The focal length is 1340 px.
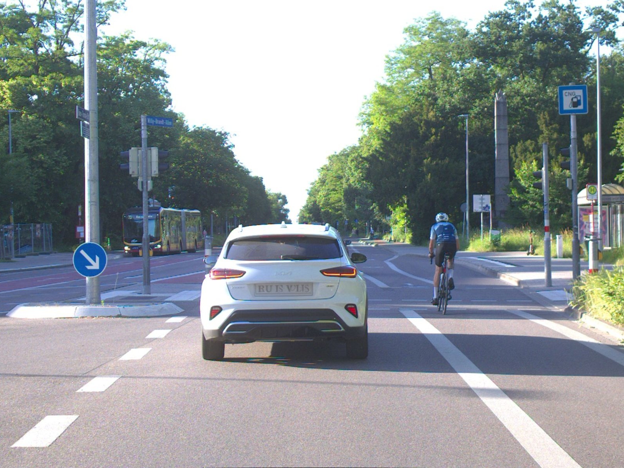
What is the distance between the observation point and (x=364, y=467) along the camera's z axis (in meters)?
8.31

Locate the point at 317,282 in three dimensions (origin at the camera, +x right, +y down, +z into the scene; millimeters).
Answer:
(55, 488, 13440)

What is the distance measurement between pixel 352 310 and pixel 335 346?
2.08 ft

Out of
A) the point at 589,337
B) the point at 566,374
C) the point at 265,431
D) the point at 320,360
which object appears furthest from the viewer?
the point at 589,337

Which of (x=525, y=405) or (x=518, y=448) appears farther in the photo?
(x=525, y=405)

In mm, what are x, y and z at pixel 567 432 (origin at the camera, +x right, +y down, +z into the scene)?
(1872, 1446, 9804)

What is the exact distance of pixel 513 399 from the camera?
1131 cm

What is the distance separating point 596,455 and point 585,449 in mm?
255

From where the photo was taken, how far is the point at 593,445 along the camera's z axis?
9.07 meters

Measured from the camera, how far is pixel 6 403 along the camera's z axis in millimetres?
10972

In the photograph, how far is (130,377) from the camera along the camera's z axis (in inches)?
513

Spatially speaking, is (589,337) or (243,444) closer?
(243,444)

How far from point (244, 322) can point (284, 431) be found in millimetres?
3902

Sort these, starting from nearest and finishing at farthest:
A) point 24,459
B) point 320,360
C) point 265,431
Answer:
point 24,459
point 265,431
point 320,360

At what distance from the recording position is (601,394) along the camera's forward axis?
38.4 feet

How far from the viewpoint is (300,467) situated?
8211mm

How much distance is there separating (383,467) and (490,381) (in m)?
4.44

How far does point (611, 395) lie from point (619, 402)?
0.60m

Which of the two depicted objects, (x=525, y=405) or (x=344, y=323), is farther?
(x=344, y=323)

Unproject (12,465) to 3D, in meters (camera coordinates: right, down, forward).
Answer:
(-1.85, 1.42, 8.24)

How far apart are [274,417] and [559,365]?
15.0ft

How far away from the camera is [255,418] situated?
1027cm

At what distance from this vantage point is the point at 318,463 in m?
8.39
